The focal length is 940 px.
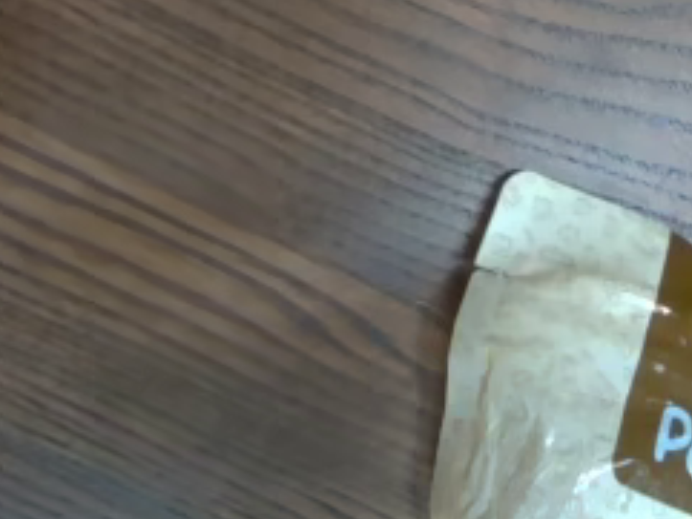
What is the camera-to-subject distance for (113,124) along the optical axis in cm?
23.6

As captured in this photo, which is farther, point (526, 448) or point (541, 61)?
point (541, 61)

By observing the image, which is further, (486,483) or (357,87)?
(357,87)

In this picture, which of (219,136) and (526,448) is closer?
(526,448)

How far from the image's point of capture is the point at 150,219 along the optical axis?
23.7 cm

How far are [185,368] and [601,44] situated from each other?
0.434 ft

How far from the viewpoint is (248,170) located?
235 mm

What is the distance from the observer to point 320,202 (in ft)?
0.771

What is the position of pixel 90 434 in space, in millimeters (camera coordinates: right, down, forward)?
(-63, 44, 241)

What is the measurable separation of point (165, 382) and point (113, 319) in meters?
0.020

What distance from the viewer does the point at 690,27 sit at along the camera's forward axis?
0.229m

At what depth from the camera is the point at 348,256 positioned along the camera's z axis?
0.774 feet

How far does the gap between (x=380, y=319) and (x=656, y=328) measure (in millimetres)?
68

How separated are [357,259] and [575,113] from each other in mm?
66

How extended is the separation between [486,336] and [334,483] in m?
0.059

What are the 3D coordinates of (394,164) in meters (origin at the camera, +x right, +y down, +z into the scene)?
(0.013, -0.024, 0.234)

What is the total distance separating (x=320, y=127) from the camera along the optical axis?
234 millimetres

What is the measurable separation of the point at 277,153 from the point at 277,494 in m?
0.086

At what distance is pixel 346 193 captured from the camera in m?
0.235

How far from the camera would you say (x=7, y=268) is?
0.784 ft

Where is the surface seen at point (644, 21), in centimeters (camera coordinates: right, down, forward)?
(7.6, -6.0, 22.9)
